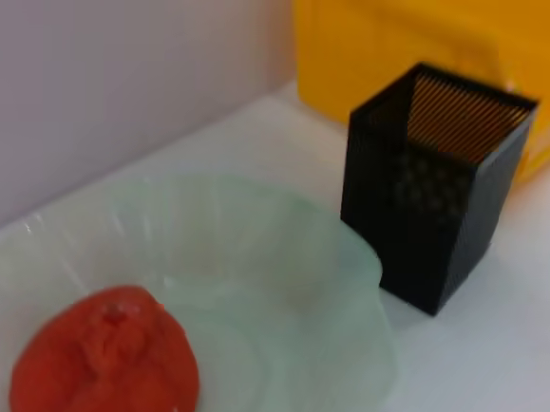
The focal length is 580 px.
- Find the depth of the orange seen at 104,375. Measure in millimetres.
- 242 millimetres
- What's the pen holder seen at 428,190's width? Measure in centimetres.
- 9.4 centimetres
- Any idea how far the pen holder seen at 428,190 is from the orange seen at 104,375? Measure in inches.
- 6.9 inches
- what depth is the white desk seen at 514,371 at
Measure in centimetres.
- 30.8 centimetres
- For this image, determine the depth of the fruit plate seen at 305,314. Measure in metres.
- 0.322 metres
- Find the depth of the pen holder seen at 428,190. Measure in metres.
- 0.292 metres
